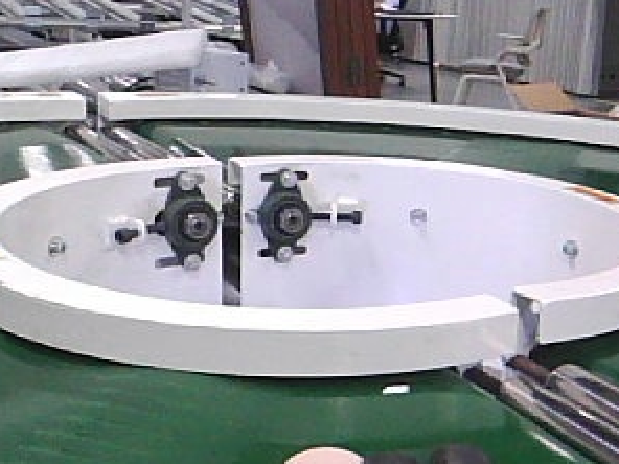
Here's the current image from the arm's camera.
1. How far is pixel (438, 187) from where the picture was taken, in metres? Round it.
Approximately 1.19 meters.
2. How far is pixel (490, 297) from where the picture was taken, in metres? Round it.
Approximately 0.71 meters.
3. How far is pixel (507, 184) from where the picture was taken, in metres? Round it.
Approximately 1.15 meters.
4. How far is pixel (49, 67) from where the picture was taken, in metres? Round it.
Approximately 2.07 meters.
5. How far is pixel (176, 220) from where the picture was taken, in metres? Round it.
Approximately 1.11 meters.
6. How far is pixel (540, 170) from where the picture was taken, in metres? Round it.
Approximately 1.45 meters.
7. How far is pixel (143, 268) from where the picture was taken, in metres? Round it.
Looks like 1.11 meters.
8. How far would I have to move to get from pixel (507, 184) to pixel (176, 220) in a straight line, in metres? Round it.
Close to 0.37 meters.
